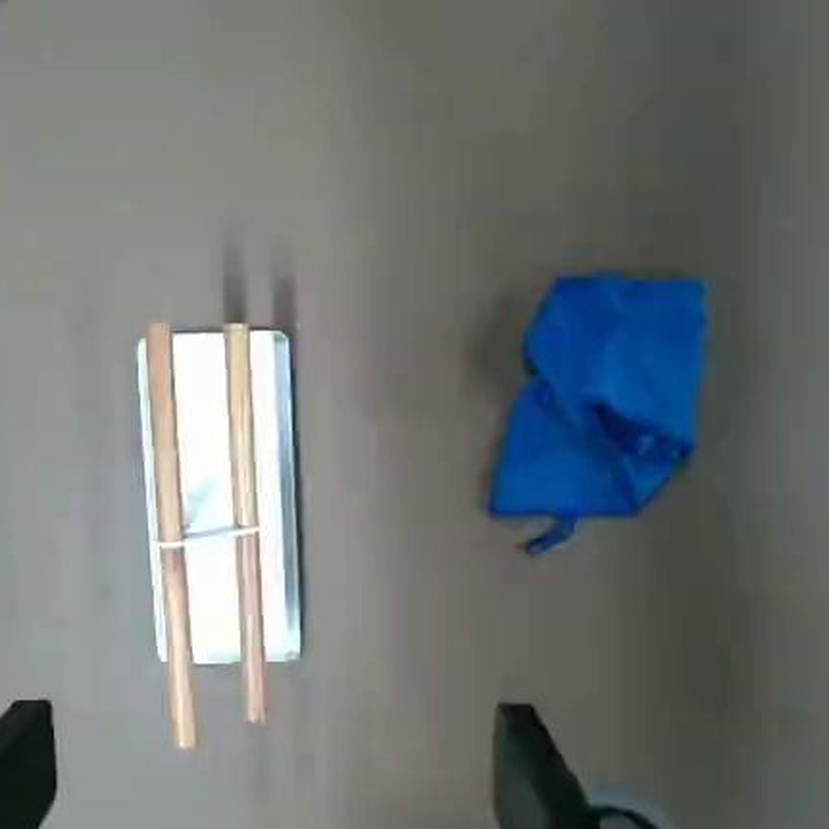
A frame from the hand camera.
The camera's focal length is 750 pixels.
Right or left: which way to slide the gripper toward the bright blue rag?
Right
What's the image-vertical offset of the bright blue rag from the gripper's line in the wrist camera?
Up: 1.2 inches
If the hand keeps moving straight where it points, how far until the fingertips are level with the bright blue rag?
Approx. 15.2 inches
